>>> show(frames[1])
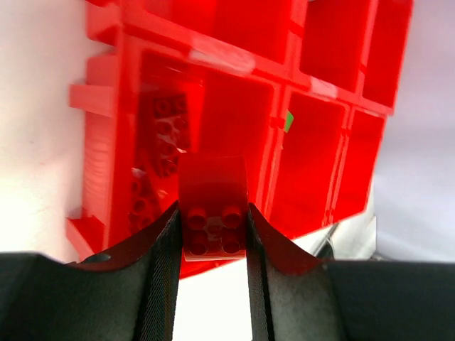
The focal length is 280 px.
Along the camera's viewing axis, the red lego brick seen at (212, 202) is 5.1 inches out.
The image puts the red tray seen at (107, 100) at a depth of 5.1 inches.
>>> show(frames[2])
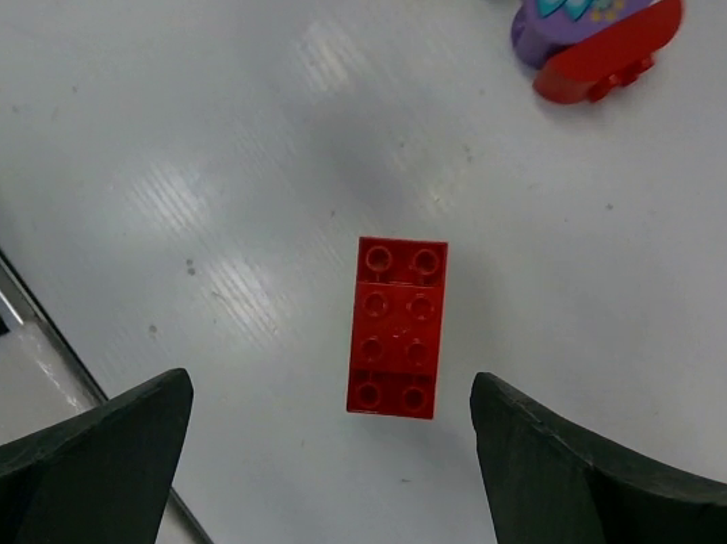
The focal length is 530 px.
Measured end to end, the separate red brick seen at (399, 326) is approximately 2.5 inches.
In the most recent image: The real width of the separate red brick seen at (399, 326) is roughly 1.2 inches.
